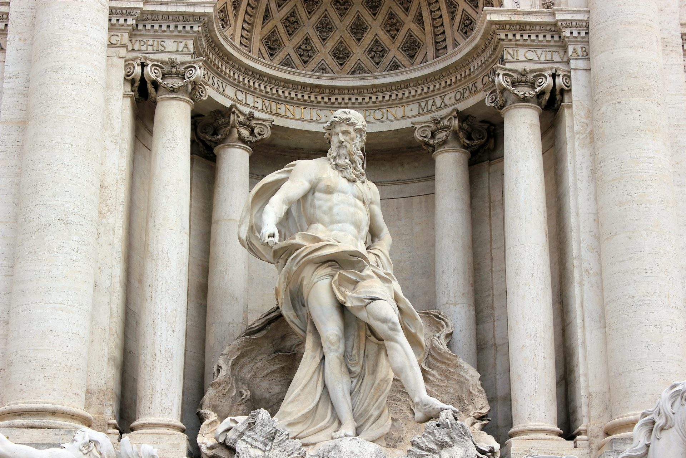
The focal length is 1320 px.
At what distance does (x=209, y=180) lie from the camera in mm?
18812

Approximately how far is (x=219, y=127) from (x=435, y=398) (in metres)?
4.95

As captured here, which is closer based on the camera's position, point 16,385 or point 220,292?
point 16,385

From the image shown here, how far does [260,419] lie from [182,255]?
2882 millimetres

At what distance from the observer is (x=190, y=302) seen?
58.4ft

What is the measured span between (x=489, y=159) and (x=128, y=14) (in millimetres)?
5519

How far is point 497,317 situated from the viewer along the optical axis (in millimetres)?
18016

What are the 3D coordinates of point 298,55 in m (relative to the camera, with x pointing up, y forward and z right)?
(2.56, 19.53, -0.65)

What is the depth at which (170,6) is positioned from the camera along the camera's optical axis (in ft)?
56.2

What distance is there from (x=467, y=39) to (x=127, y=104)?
4.93 metres

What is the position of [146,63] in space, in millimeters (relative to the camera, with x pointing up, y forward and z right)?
(2125, 16953, -2525)

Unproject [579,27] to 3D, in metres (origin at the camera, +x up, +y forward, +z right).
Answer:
(2.65, 17.30, 3.11)

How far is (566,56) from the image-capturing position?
17.3m

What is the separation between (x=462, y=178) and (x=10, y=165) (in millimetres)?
6098

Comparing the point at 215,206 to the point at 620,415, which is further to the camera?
the point at 215,206

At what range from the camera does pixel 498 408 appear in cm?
1739

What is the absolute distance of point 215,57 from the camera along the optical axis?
17.9 meters

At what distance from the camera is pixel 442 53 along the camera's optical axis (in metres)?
19.2

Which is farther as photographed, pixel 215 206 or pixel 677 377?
pixel 215 206

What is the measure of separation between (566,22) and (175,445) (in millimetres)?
7442

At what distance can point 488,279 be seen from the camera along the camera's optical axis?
60.1 ft
